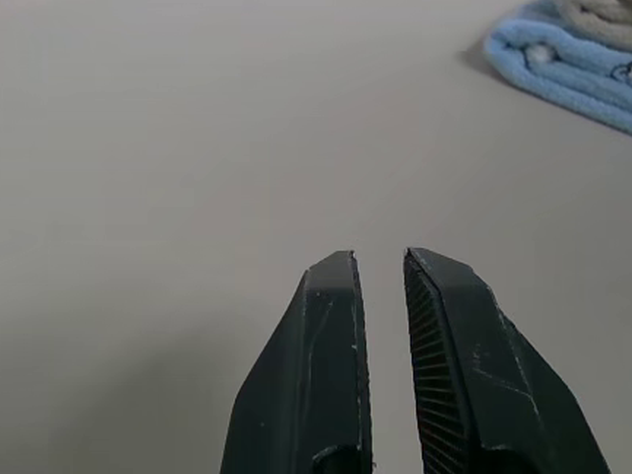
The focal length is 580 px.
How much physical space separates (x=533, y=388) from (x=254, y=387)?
0.104ft

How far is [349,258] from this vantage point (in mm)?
95

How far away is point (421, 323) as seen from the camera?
82 mm

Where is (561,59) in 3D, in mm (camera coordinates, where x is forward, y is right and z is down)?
(327, 142, -104)

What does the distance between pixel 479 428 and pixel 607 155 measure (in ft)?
0.852

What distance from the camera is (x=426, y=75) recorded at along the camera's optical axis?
32.3cm

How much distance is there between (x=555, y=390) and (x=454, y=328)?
13 millimetres

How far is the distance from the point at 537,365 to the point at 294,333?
2.9 cm

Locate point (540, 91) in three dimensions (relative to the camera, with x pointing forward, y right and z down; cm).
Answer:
(31.9, 12.7, -8.3)

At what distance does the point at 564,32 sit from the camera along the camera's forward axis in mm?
323

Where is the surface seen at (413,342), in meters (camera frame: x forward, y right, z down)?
(0.086, 0.015, 0.016)

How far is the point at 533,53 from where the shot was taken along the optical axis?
1.074ft

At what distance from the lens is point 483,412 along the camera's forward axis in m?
0.062

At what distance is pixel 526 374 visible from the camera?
0.218ft

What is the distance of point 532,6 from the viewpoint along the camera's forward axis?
365mm

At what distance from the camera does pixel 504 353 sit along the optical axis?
0.068 meters
